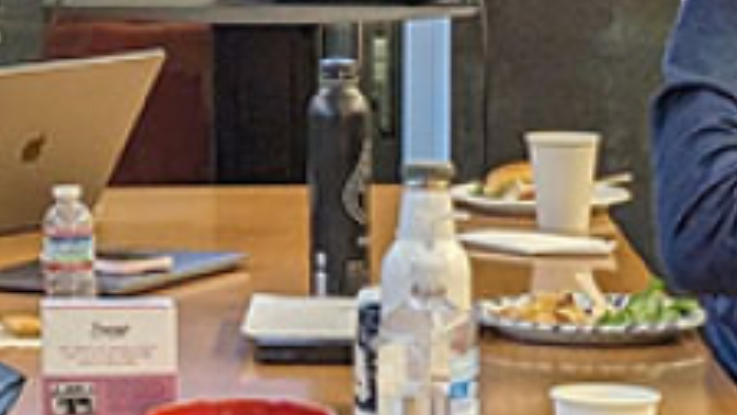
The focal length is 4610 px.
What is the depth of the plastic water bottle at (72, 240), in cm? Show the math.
Opposite edges: (67, 184), (69, 298)
Real size across the line of sight: about 11.4 cm
Apparent size = sqrt((69 - 67)^2 + (298 - 184)^2) = 114 px
Distance from the camera = focal length * real size / apparent size = 4610 * 11.4 / 114 = 461.0 cm
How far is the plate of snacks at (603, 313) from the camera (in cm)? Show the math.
Opposite edges: (479, 325), (701, 315)
Real size across the line of sight: about 20.7 cm
Apparent size = sqrt((701 - 479)^2 + (325 - 315)^2) = 222 px
Distance from the camera = focal length * real size / apparent size = 4610 * 20.7 / 222 = 429.9 cm
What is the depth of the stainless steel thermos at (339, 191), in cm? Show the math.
Opposite edges: (339, 57), (339, 297)
Real size across the line of sight: about 23.2 cm
Apparent size = 297 - 57 = 240 px
Distance from the camera = focal length * real size / apparent size = 4610 * 23.2 / 240 = 445.6 cm
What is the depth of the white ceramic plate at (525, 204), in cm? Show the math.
Opposite edges: (454, 200), (631, 200)
Real size across the line of sight: about 21.9 cm
Apparent size = 631 - 454 = 177 px
Distance from the camera = focal length * real size / apparent size = 4610 * 21.9 / 177 = 570.4 cm
